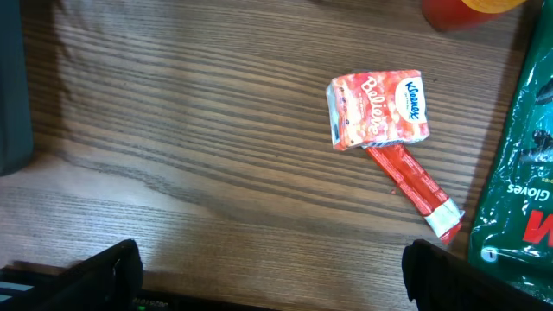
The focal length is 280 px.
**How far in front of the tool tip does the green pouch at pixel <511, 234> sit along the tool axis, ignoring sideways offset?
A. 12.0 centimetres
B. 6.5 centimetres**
A. 12.0 centimetres

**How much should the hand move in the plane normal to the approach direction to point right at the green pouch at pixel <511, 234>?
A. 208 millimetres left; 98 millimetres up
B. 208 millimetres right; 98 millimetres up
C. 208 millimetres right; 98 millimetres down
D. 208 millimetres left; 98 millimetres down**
C. 208 millimetres right; 98 millimetres down

